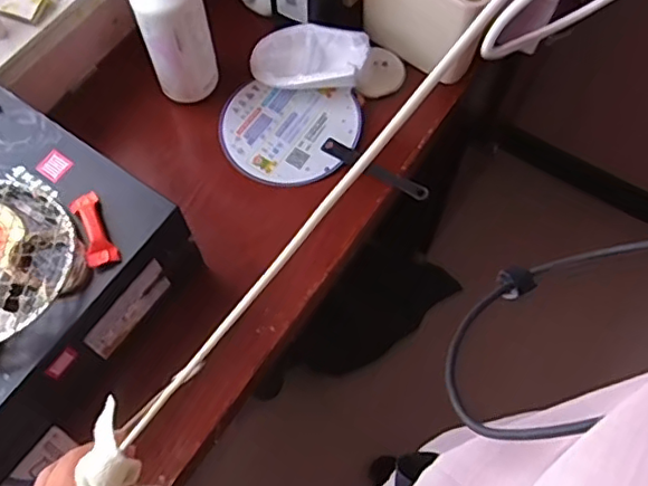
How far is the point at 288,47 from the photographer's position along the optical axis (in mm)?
702

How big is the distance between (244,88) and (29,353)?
383 mm

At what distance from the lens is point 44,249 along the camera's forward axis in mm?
486

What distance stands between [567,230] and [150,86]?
1.164 metres

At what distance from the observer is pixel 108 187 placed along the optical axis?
523 mm

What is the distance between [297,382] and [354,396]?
5.24 inches

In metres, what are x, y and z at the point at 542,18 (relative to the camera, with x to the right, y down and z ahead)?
(0.236, -0.245, 0.694)

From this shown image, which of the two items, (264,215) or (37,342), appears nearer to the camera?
(37,342)

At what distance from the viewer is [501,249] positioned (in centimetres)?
147.6

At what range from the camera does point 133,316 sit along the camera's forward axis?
54.9 cm

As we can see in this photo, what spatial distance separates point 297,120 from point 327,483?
82.4 cm

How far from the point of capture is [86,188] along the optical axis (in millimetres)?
527

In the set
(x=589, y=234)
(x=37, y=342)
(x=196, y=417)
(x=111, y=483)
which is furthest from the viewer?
(x=589, y=234)

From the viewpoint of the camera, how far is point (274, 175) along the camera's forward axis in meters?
0.670

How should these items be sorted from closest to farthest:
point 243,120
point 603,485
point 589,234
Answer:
point 603,485 < point 243,120 < point 589,234

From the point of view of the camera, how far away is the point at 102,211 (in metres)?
0.515

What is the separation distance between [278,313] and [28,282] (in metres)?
0.235

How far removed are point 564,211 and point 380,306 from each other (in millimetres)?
539

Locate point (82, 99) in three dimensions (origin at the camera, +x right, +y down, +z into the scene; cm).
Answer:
(-29.4, -17.4, 72.8)

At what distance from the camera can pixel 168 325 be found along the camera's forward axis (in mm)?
593

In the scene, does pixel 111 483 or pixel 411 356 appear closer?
pixel 111 483

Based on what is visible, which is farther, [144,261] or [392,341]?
[392,341]

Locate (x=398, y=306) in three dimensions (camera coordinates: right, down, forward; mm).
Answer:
(162, 142, 1414)
